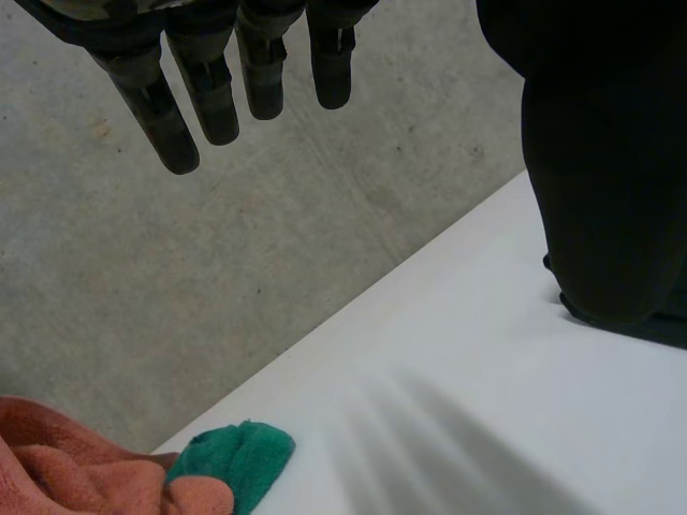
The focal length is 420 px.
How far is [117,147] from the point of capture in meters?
0.581

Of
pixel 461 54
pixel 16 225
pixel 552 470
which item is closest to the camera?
pixel 552 470

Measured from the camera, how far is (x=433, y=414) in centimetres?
29.4

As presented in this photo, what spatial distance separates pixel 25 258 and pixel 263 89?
59.1 cm

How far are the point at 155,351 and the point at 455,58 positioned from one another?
65.3 centimetres

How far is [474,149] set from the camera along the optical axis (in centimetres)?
69.9

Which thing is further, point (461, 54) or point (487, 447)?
point (461, 54)

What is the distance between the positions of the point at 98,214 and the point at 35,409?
0.326m

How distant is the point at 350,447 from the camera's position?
32.0cm

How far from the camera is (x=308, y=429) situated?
38.4cm

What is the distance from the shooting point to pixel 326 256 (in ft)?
2.158

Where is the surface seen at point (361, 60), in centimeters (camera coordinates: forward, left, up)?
(64.7, -2.6, 30.9)

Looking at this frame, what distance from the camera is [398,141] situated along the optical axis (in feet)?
2.197

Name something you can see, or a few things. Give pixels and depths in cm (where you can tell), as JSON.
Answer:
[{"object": "green cloth", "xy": [237, 456], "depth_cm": 35.2}, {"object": "garment", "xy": [607, 215]}]

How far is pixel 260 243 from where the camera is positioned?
0.634 meters

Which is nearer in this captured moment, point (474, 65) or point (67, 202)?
point (67, 202)

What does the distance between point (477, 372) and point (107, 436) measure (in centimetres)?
56.0

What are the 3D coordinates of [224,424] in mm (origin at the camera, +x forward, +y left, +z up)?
(533, 152, -208)
